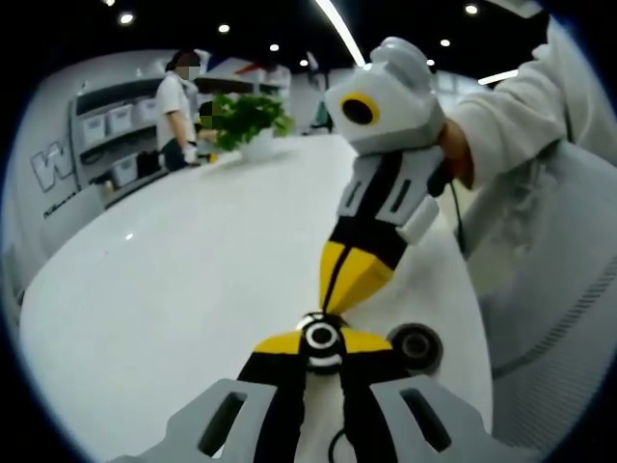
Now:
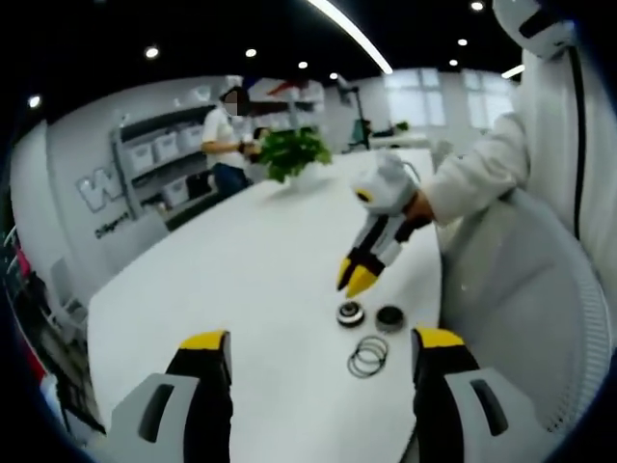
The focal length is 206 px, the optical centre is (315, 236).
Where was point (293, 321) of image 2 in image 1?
[211, 352]
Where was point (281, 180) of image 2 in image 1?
[230, 149]
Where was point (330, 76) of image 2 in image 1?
[300, 62]
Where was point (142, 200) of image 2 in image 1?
[91, 178]
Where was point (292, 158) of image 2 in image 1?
[245, 122]
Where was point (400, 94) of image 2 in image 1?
hidden
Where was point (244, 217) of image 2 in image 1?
[180, 189]
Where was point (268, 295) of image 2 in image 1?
[177, 295]
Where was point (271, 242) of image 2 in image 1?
[201, 215]
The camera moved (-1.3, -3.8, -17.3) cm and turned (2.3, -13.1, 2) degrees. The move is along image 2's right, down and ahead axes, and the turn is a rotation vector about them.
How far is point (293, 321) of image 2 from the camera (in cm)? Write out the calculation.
Match in image 1: (211, 352)
Lens distortion: too large to triangulate
Depth: about 31.6 cm
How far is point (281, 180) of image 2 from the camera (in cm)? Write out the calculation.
Match in image 1: (230, 149)
Lens distortion: too large to triangulate
Depth: about 93.2 cm
